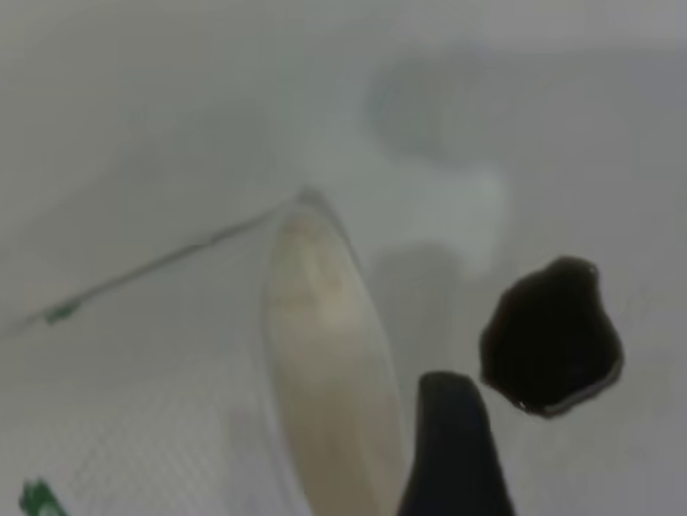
(1) 12 centimetres: is point (472, 2) farther than that from the camera? Return a boolean.
Solution: true
(2) Judging from the image, how far is point (415, 98) from point (400, 276)? Roughly is fine.
Solution: The actual distance between point (415, 98) and point (400, 276) is close to 5 centimetres.
(3) Estimate the camera's range to point (415, 98). Roughly is fine.
Solution: The camera is separated from point (415, 98) by 25 centimetres.
(4) Now find how far point (472, 2) is from point (380, 70). Roughly is fine.
Solution: The actual distance between point (380, 70) and point (472, 2) is close to 3 centimetres.
(5) Find the distance between point (32, 34) and the camera. Roughly is fine.
Solution: Point (32, 34) sits 26 centimetres from the camera.
(6) Point (400, 276): more than 11 centimetres from the lens or not? Return a boolean.
Solution: true
(7) Looking at this photo, what's the depth of point (380, 70)? Roughly is fine.
Solution: From the viewpoint of this photo, point (380, 70) is 25 centimetres away.
